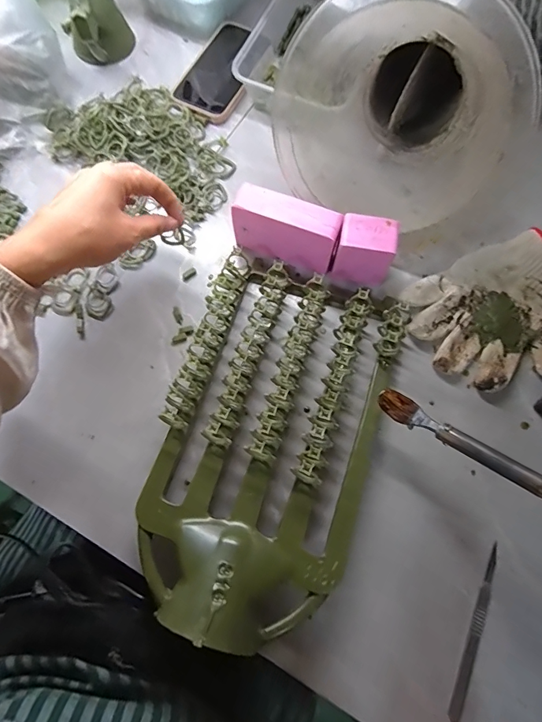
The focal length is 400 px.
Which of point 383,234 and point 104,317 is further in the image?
point 104,317

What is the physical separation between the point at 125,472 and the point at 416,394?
0.30 metres

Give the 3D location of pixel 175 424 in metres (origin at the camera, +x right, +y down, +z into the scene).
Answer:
(-0.083, 0.056, 0.355)

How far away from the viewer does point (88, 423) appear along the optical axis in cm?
39.7

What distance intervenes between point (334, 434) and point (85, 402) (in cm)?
25.0

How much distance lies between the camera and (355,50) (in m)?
0.37

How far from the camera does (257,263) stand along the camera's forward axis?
0.45 m

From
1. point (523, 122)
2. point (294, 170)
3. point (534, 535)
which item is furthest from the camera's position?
point (294, 170)

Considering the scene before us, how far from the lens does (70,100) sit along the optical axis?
0.50m

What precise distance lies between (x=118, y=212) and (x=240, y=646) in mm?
341

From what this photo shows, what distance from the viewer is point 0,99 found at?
47.4 centimetres

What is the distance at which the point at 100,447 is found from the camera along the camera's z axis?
1.285 ft

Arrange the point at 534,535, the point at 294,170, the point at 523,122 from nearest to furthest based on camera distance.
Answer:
1. the point at 523,122
2. the point at 534,535
3. the point at 294,170

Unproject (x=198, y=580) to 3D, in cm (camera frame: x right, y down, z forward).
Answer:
(-5.5, 16.6, 30.5)

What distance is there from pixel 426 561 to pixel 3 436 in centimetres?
42.0

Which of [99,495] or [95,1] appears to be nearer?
[99,495]

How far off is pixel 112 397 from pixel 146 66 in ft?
1.47

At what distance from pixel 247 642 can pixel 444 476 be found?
0.23m

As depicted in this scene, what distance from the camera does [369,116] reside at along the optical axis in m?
0.46

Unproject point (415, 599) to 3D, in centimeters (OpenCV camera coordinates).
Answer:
(12.9, 21.3, 36.0)

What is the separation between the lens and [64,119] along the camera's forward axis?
0.49m

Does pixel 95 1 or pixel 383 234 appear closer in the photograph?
pixel 383 234

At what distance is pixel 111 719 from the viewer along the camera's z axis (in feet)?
0.99
